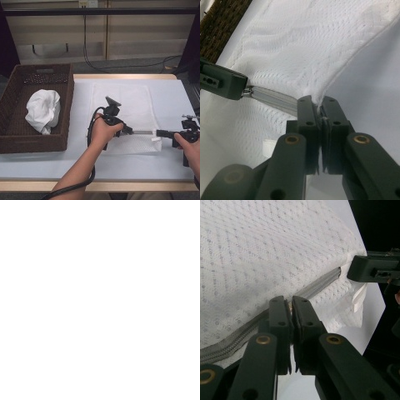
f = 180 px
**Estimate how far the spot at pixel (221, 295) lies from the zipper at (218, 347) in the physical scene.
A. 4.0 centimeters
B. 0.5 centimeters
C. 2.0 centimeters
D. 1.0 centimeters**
A. 4.0 centimeters

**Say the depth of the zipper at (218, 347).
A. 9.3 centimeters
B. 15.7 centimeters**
A. 9.3 centimeters

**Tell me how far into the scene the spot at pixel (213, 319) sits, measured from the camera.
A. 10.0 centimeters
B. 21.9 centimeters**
A. 10.0 centimeters

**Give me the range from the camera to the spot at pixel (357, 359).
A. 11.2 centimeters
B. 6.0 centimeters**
B. 6.0 centimeters

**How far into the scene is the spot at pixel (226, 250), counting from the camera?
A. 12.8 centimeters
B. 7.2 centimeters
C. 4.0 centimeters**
A. 12.8 centimeters

